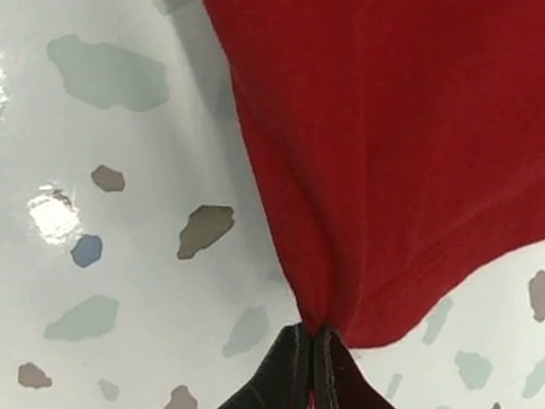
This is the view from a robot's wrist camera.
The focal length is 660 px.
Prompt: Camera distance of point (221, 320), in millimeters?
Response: 192 millimeters.

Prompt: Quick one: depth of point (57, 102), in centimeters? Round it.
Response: 16 centimeters.

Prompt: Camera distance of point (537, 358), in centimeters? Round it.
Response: 23 centimeters.

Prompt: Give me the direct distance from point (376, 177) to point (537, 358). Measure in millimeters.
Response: 106 millimeters.

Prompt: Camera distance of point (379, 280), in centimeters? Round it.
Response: 19 centimeters.

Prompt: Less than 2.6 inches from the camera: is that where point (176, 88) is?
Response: Nope.

